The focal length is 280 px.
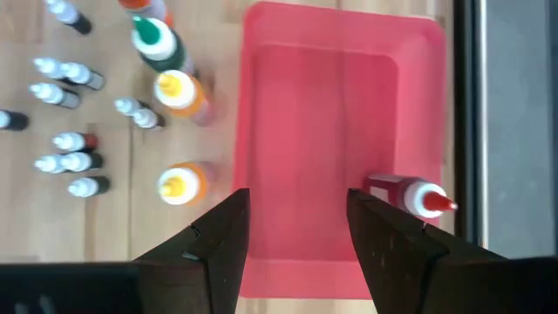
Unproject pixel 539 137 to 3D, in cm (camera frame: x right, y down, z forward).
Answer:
(114.6, -8.5, 122.7)

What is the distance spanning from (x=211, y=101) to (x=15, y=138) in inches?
7.91

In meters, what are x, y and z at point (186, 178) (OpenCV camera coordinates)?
(-0.066, 0.015, 0.204)

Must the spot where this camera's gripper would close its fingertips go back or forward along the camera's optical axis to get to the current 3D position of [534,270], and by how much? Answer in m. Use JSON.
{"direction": "back", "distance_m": 0.069}

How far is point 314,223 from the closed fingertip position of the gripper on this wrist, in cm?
21.1

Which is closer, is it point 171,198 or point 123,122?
point 171,198

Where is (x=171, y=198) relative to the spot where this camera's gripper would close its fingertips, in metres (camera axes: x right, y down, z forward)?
(-0.086, 0.011, 0.093)

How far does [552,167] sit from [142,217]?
165.0cm

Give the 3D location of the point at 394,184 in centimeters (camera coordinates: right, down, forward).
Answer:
(10.2, 2.4, 24.7)

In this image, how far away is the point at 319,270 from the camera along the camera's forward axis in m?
0.310

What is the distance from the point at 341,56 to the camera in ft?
1.038

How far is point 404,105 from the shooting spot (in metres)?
0.321

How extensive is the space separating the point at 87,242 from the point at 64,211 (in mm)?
40

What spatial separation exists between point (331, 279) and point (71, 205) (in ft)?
0.938

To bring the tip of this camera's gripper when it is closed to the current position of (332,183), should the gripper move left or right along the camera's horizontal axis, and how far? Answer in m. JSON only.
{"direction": "right", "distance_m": 0.050}

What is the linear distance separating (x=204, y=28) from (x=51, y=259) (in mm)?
287

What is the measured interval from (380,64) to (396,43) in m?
0.029

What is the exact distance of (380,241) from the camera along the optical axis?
0.265 feet

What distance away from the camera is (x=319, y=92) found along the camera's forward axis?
31.3cm

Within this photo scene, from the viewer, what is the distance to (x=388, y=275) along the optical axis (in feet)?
0.254

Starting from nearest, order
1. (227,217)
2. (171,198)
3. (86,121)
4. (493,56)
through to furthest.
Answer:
(227,217) < (171,198) < (86,121) < (493,56)

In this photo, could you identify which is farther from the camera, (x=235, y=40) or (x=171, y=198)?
(x=235, y=40)

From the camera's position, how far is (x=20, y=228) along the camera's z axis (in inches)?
11.19

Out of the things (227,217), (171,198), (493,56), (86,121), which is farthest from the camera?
(493,56)

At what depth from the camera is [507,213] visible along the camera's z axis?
47.62 inches

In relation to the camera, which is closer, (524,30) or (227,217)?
(227,217)

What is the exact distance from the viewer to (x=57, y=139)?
0.810 feet
